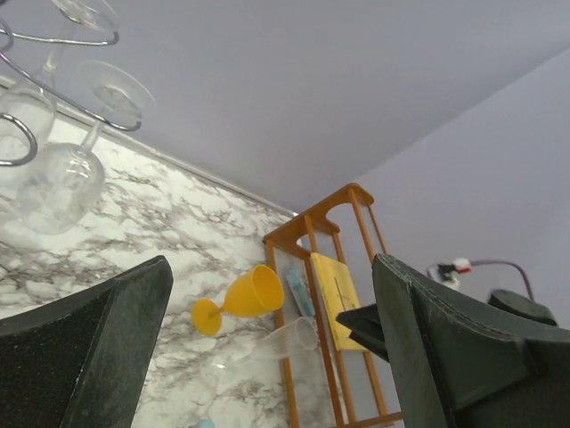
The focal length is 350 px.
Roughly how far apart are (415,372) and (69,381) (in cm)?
9.1

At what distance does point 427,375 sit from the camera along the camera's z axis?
0.094m

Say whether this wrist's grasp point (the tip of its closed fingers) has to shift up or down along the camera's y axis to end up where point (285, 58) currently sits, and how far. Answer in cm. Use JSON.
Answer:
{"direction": "up", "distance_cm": 33.8}

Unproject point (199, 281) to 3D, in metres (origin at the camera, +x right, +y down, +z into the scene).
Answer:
(-0.183, 0.128, 0.718)

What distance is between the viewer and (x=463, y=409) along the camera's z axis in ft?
0.247

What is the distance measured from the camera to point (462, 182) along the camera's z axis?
0.903 meters

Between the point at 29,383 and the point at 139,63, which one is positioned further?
the point at 139,63

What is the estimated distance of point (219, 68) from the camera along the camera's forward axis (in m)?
0.681

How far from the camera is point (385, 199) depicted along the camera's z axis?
103.5cm

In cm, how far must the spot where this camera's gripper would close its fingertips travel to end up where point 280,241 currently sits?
82.0

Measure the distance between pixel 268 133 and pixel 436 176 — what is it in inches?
18.66

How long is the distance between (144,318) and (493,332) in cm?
10.5

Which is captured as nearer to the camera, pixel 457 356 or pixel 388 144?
pixel 457 356

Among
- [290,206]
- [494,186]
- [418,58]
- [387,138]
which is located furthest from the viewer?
[290,206]

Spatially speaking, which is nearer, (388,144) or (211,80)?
(211,80)

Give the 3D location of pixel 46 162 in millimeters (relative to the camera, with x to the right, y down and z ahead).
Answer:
(-224, -52, 320)

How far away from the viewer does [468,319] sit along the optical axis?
79mm

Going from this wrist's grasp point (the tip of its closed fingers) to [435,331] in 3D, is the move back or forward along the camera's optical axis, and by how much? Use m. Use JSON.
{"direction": "back", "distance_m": 0.061}

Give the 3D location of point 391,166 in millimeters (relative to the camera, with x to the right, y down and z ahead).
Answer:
(311, -158, 1050)

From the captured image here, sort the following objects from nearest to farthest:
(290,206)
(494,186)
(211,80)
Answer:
(211,80)
(494,186)
(290,206)

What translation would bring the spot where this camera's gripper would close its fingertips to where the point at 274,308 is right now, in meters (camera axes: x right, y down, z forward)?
(-0.016, 0.135, 0.453)

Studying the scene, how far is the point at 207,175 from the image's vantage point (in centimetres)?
91.4

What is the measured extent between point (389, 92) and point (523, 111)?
33.7cm

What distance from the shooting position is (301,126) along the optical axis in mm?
867

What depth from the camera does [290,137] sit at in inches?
35.18

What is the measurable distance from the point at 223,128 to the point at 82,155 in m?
0.507

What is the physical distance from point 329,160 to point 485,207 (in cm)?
42.1
